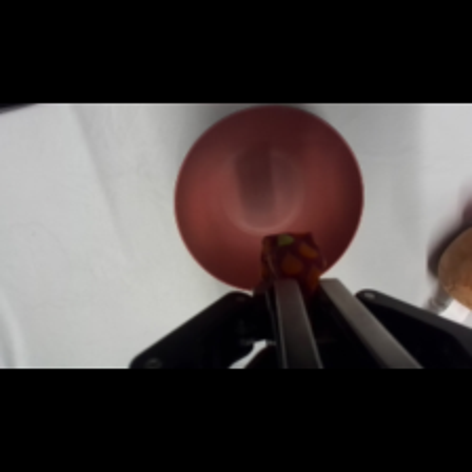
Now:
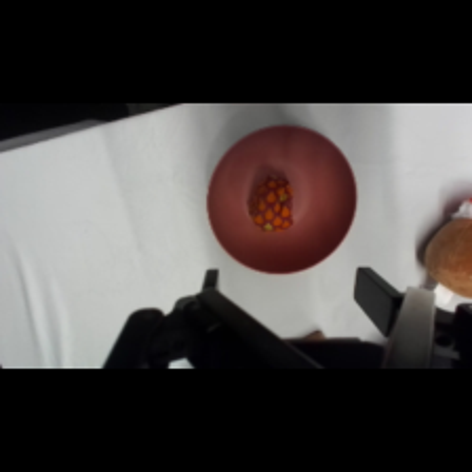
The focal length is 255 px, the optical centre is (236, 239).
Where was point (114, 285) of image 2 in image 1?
[73, 298]
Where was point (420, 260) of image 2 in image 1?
[432, 270]
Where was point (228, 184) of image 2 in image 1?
[205, 180]
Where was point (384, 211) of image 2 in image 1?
[394, 214]
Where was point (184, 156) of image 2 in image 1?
[150, 144]
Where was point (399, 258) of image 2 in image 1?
[408, 268]
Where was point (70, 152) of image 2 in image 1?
[5, 137]
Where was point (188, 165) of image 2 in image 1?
[156, 155]
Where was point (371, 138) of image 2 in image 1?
[383, 123]
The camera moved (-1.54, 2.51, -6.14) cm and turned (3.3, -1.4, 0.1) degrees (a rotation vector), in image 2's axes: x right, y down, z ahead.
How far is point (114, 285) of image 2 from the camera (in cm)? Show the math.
In image 1: (73, 298)
Lens distortion: small
Without the rotation = (73, 298) rotated by (-3.3, 1.4, -0.1) degrees = (79, 313)
Shift in x = 79 − 114 = -35 px
Pixels from centre = 79 − 236 = -157 px
Depth = (focal length × move right − pixels from centre × move ahead) ÷ shift = (255 × (-1.54) − (-157) × (-6.14)) ÷ (-35) = (-392.7 − 963.98) ÷ (-35) = -1356.68 ÷ (-35) = 38.8 cm
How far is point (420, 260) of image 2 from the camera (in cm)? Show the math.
In image 1: (432, 270)
Lens distortion: small
Without the rotation = (432, 270) rotated by (-3.3, 1.4, -0.1) degrees = (444, 285)
Shift in y = 285 − 260 = 25 px
Pixels from centre = 285 − 239 = 46 px
Depth = (focal length × move down − pixels from centre × move ahead) ÷ shift = (255 × 2.51 − 46 × (-6.14)) ÷ 25 = (640.05 − (-282.44)) ÷ 25 = 922.49 ÷ 25 = 36.9 cm
